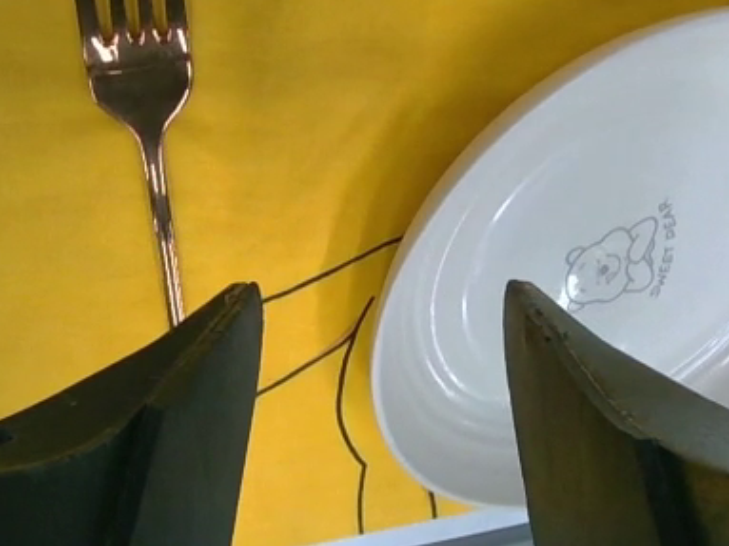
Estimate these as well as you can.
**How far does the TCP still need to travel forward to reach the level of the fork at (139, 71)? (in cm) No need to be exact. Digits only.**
5

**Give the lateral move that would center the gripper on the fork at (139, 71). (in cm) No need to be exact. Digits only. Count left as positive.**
+6

